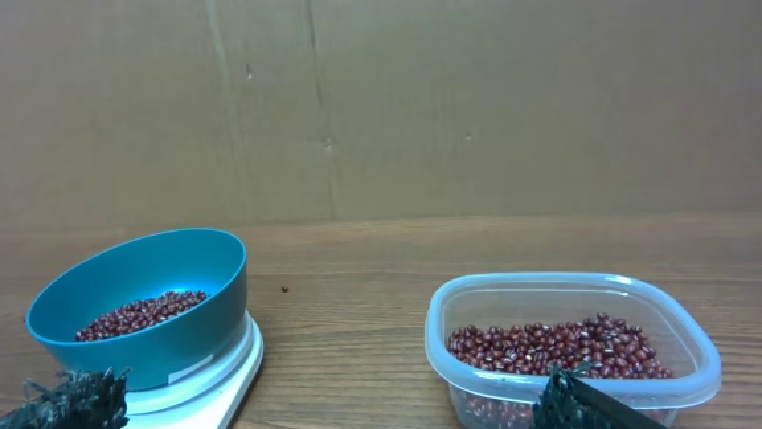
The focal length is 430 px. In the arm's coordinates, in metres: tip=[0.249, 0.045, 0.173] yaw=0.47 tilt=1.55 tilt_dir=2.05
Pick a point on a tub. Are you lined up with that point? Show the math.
Tub: pixel (570, 350)
Going straight down, the gripper lands: below the image
Error right in the image ≈ 0.149 m
Error up in the image ≈ 0.169 m
Image right, in the arm's axes = (cos(yaw), sin(yaw)) = (cos(0.47), sin(0.47)) = (0.892, 0.453)
Image up, in the arm's axes = (-sin(yaw), cos(yaw)) = (-0.453, 0.892)
Move = error right × image right + error up × image up = 0.149 × (0.892, 0.453) + 0.169 × (-0.453, 0.892) = (0.056, 0.218) m
Target = tip + move = (0.249, 0.045) + (0.056, 0.218) = (0.305, 0.263) m
Length of the move = √(0.056² + 0.218²) = 0.225 m
Lined up (within 0.02 m)? 0.225 ≥ 0.02, so no
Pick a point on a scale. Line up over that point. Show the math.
Scale: pixel (200, 399)
Going straight down, the gripper lands: below the image
Error right in the image ≈ -0.123 m
Error up in the image ≈ 0.164 m
Image right, in the arm's axes = (cos(yaw), sin(yaw)) = (cos(0.47), sin(0.47)) = (0.892, 0.453)
Image up, in the arm's axes = (-sin(yaw), cos(yaw)) = (-0.453, 0.892)
Move = error right × image right + error up × image up = -0.123 × (0.892, 0.453) + 0.164 × (-0.453, 0.892) = (-0.184, 0.091) m
Target = tip + move = (0.249, 0.045) + (-0.184, 0.091) = (0.065, 0.136) m
Length of the move = √((-0.184)² + 0.091²) = 0.205 m
Lined up to begin with (within 0.02 m)? 0.205 ≥ 0.02, so no
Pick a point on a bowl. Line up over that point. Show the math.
Bowl: pixel (147, 298)
Going straight down, the gripper lands: below the image
Error right in the image ≈ -0.203 m
Error up in the image ≈ 0.275 m
Image right, in the arm's axes = (cos(yaw), sin(yaw)) = (cos(0.47), sin(0.47)) = (0.892, 0.453)
Image up, in the arm's axes = (-sin(yaw), cos(yaw)) = (-0.453, 0.892)
Move = error right × image right + error up × image up = -0.203 × (0.892, 0.453) + 0.275 × (-0.453, 0.892) = (-0.306, 0.153) m
Target = tip + move = (0.249, 0.045) + (-0.306, 0.153) = (-0.057, 0.198) m
Length of the move = √((-0.306)² + 0.153²) = 0.342 m
Lined up to begin with (within 0.02 m)? 0.342 ≥ 0.02, so no
